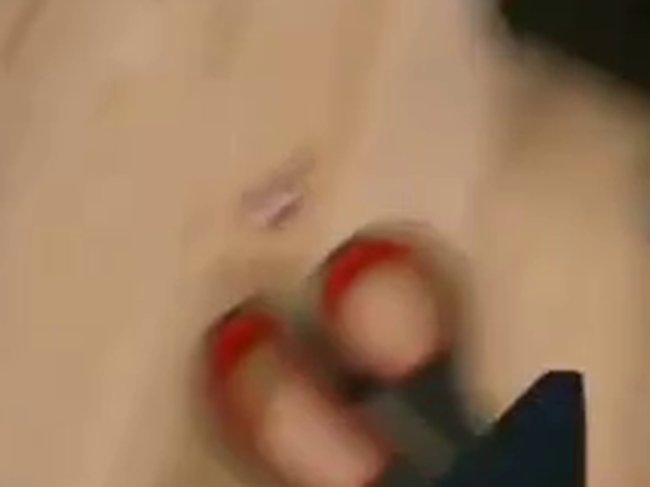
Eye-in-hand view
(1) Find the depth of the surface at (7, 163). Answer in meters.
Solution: Roughly 0.344 m.
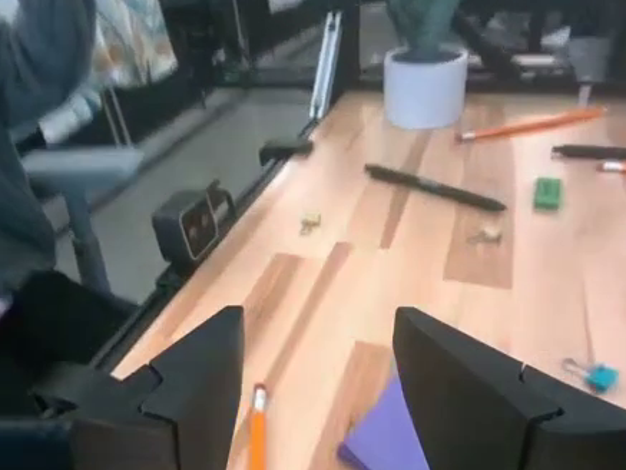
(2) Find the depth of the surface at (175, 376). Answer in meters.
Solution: Roughly 0.069 m.
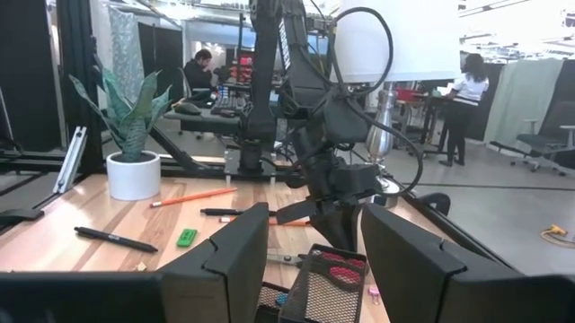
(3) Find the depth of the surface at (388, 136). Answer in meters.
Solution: Roughly 0.634 m.
